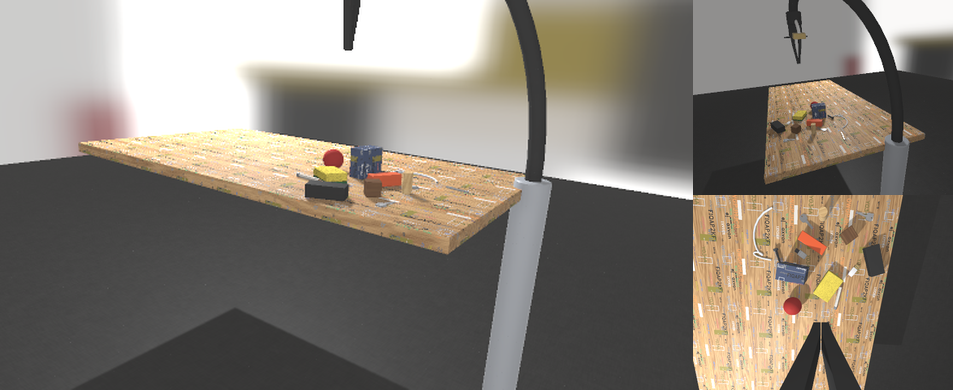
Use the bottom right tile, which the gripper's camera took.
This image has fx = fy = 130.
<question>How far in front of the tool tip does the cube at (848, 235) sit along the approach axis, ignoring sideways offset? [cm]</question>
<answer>27.1 centimeters.</answer>
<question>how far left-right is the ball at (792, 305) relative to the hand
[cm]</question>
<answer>8.5 centimeters left.</answer>
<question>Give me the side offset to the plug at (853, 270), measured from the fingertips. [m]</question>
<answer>About 0.100 meters right, I think.</answer>
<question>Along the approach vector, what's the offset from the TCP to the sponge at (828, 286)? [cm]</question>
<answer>Around 28.3 centimeters to go.</answer>
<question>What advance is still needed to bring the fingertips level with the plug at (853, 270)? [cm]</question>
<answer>About 30.1 centimeters.</answer>
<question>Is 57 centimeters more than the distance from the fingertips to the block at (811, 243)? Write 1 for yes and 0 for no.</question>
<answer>1</answer>
